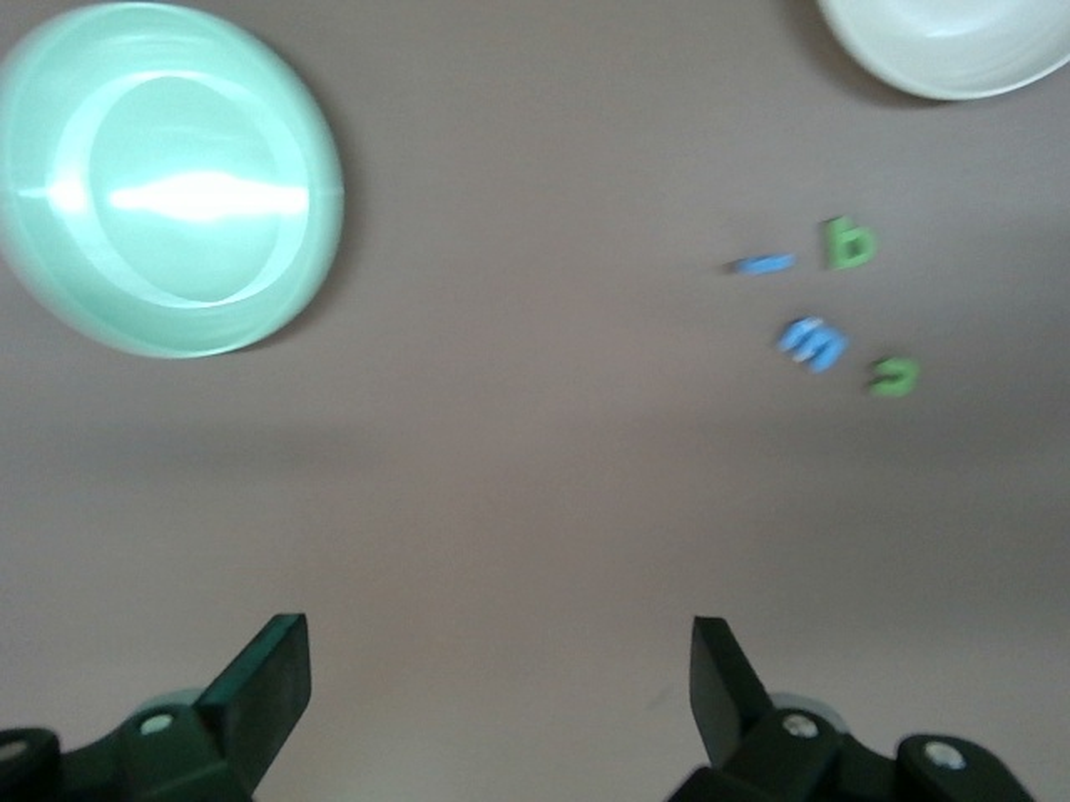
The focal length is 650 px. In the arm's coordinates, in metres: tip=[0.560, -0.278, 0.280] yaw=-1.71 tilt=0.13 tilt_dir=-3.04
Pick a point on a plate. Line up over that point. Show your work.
Plate: at (173, 176)
Going straight down, the gripper lands at: (511, 408)
Error right in the image ≈ -0.205 m
Error up in the image ≈ 0.155 m
Image right, in the arm's axes = (cos(yaw), sin(yaw)) = (cos(-1.71), sin(-1.71)) = (-0.139, -0.990)
Image up, in the arm's axes = (-sin(yaw), cos(yaw)) = (0.990, -0.139)
Move = error right × image right + error up × image up = -0.205 × (-0.139, -0.990) + 0.155 × (0.990, -0.139) = (0.182, 0.181) m
Goal = tip + move = (0.560, -0.278) + (0.182, 0.181) = (0.742, -0.097) m
Length of the move = √(0.182² + 0.181²) = 0.257 m
Lined up before the move (within 0.02 m)? 0.257 ≥ 0.02, so no
